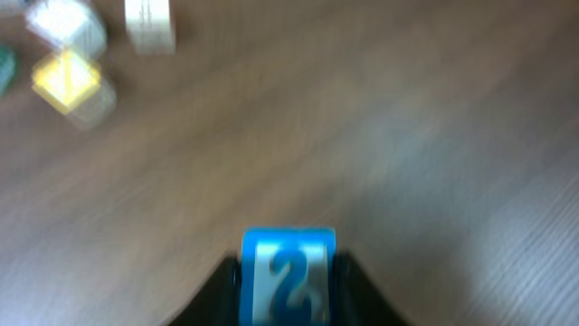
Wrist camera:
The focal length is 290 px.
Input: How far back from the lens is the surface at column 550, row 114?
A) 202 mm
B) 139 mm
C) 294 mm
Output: C) 294 mm
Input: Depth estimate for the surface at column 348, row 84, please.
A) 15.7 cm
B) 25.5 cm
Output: B) 25.5 cm
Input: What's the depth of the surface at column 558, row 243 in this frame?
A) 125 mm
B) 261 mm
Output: B) 261 mm
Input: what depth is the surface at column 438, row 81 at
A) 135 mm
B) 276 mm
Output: B) 276 mm
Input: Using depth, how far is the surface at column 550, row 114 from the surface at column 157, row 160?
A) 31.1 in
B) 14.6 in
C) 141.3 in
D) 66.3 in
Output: B) 14.6 in
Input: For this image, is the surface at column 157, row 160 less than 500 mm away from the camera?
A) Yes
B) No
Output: A) Yes
